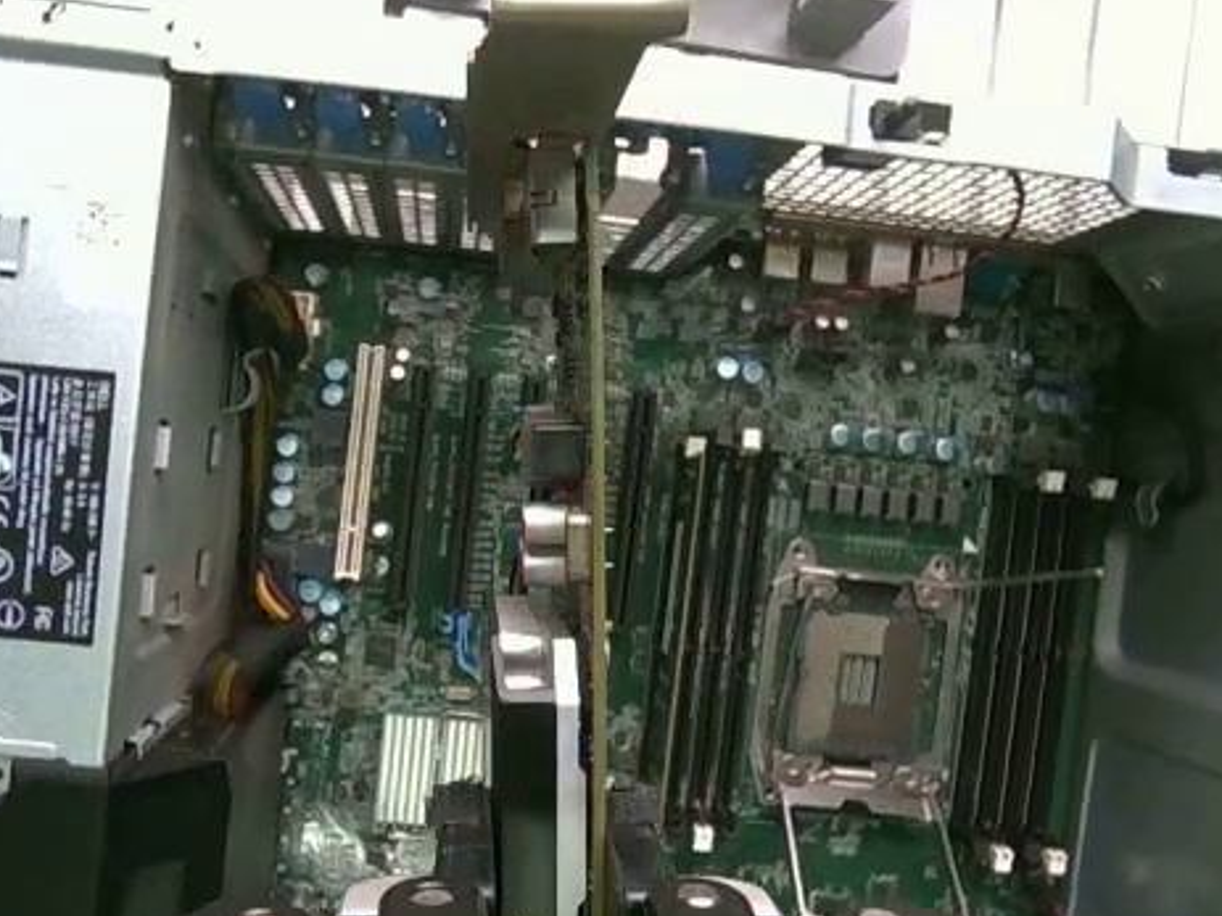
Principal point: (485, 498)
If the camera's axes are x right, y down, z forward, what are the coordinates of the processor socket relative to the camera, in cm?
(14.5, 6.7, 40.0)
